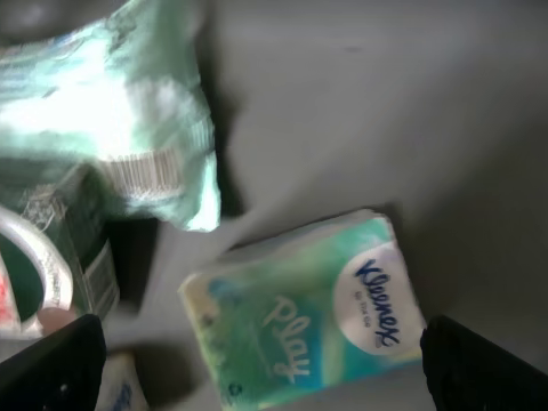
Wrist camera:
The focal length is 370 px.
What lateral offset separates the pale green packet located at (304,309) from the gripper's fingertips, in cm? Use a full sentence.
In the left-right direction, the pale green packet located at (304,309) is displaced from the claw by 1.5 centimeters to the right.
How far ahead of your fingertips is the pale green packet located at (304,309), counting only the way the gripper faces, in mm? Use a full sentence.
Looking down the gripper's axis, the fingertips are behind the pale green packet located at (304,309) by 24 millimeters.
